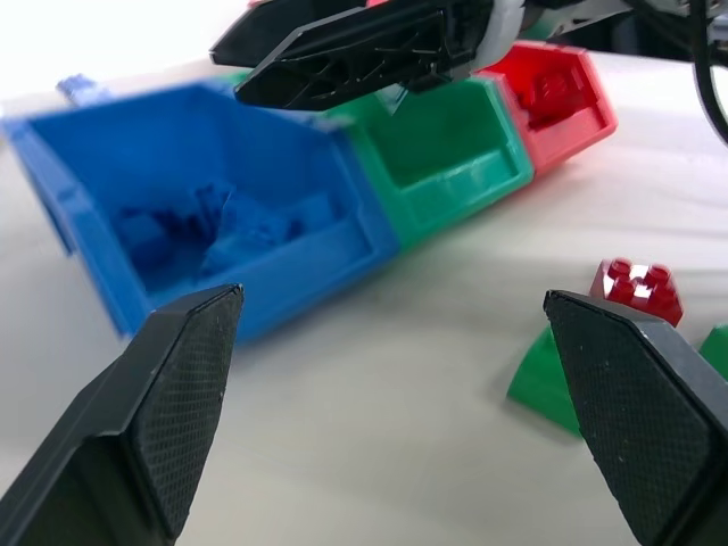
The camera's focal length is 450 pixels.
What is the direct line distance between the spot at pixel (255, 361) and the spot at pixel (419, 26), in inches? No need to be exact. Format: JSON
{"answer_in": 6}
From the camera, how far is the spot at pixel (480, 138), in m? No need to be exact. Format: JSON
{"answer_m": 0.29}
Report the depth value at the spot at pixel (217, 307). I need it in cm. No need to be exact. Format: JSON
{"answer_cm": 8}
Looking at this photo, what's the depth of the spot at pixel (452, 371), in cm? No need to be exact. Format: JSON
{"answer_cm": 19}
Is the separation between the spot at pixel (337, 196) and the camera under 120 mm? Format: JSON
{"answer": false}
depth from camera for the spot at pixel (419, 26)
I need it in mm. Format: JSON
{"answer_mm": 158}
